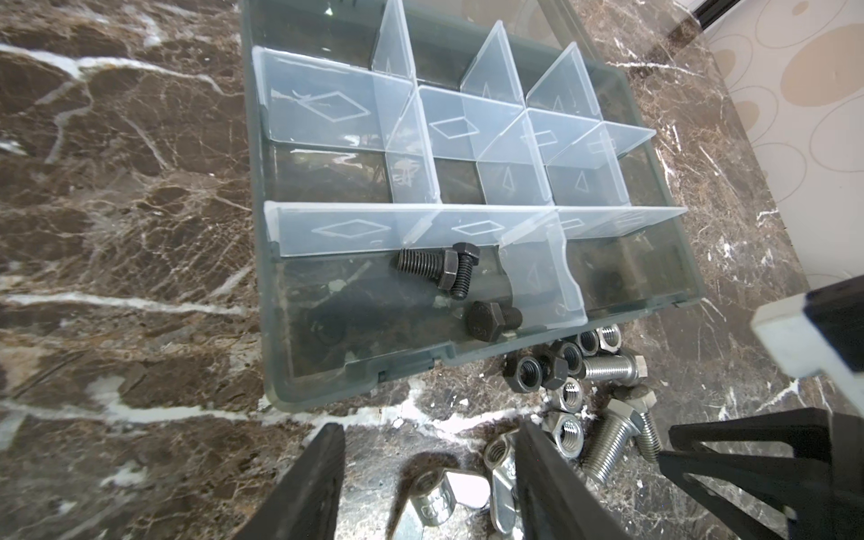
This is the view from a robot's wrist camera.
fingers-to-winged nut at pixel x=439, y=491 vertical offset, gripper frame	7 cm down
measured fingertip distance to the grey organizer box at pixel x=327, y=356	8 cm
